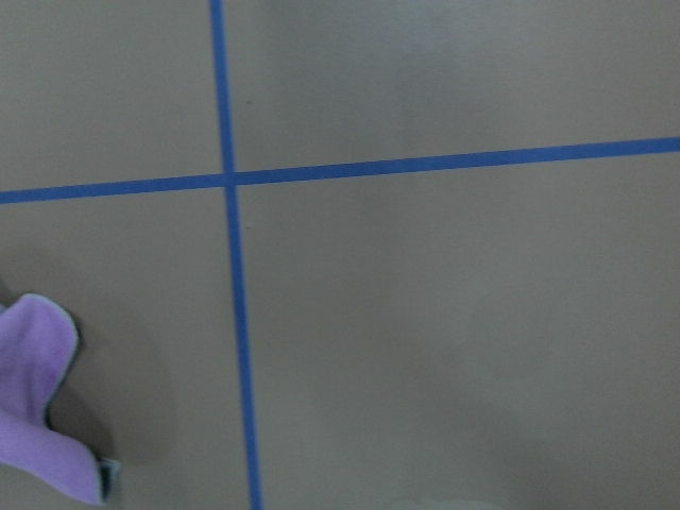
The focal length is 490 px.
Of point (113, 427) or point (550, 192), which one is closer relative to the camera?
point (550, 192)

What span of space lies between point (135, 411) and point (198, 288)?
117 millimetres

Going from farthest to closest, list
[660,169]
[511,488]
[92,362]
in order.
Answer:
[92,362], [511,488], [660,169]

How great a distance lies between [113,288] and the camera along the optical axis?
398mm

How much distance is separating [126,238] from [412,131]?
0.239 meters

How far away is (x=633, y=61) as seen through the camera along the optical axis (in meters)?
0.333

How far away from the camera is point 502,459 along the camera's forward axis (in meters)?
0.364

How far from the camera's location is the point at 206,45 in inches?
14.70

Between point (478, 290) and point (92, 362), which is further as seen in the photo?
point (92, 362)

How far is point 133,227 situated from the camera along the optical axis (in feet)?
1.286

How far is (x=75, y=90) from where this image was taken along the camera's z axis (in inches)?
15.38

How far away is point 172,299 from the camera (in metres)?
0.391

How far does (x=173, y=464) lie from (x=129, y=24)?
0.352m

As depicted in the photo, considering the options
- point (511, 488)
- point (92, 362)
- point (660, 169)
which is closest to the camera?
point (660, 169)

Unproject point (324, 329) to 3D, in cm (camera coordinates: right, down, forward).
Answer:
(-1.3, 5.9, 37.6)

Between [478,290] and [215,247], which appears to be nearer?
[478,290]

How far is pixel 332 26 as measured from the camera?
1.180 feet

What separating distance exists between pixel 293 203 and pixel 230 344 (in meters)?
0.122

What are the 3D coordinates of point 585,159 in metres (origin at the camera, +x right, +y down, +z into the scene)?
(0.170, -0.065, 0.342)

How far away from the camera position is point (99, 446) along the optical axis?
0.410 m

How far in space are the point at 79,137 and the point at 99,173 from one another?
0.033 metres

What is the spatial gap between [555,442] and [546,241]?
14.7cm

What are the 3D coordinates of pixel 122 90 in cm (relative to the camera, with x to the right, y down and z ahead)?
(-17.2, -12.8, 38.5)
